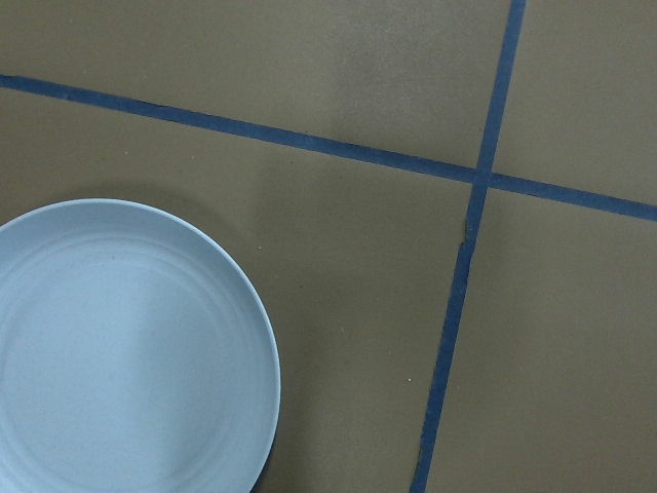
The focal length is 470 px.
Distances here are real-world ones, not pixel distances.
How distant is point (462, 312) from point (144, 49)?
281 mm

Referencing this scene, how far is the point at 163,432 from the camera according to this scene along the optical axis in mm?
312

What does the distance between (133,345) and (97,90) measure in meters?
0.175

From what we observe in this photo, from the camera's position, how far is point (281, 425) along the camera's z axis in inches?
12.45

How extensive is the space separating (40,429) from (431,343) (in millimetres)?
263

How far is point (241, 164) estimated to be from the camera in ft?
1.056

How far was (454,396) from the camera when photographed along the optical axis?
31.4cm

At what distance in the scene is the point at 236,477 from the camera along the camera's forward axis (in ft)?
0.990

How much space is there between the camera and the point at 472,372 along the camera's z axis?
1.033ft

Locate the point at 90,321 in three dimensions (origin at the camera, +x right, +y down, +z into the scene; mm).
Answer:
(-158, 51, 313)

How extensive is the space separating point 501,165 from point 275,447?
9.50 inches

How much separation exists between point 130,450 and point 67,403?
52 millimetres

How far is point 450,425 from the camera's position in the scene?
0.314 metres

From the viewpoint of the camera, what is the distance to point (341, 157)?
32.1cm

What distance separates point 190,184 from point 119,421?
0.537 feet

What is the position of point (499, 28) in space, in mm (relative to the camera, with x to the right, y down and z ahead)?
(116, -148, 323)

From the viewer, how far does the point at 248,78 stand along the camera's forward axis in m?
0.324

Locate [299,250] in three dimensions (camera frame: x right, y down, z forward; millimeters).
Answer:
(-21, 3, 319)

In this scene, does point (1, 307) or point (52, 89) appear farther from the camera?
point (52, 89)
